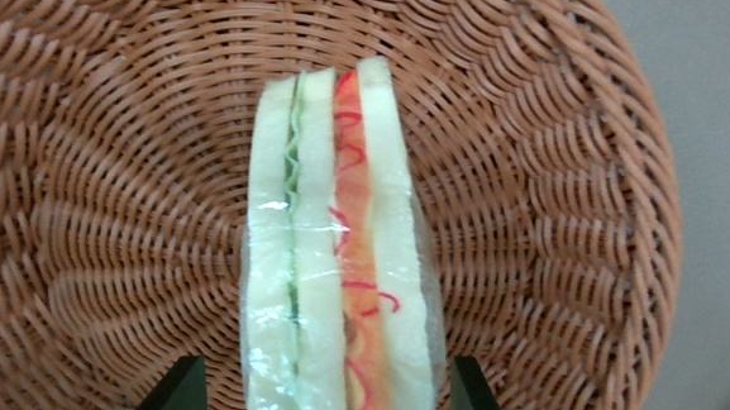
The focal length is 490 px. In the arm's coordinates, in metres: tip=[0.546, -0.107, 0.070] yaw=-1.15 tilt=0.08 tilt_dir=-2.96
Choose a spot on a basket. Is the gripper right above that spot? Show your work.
Basket: pixel (127, 32)
Spot straight below the gripper: (331, 370)
Error right in the image ≈ -0.081 m
Error up in the image ≈ 0.114 m
Image right, in the arm's axes = (cos(yaw), sin(yaw)) = (cos(-1.15), sin(-1.15)) = (0.408, -0.913)
Image up, in the arm's axes = (-sin(yaw), cos(yaw)) = (0.913, 0.408)
Move = error right * image right + error up * image up = -0.081 * (0.408, -0.913) + 0.114 * (0.913, 0.408) = (0.071, 0.120) m
Target = tip + move = (0.546, -0.107) + (0.071, 0.120) = (0.617, 0.013) m
Length of the move = sqrt(0.071^2 + 0.120^2) = 0.139 m
Lined up (within 0.02 m)? 0.139 >= 0.02, so no
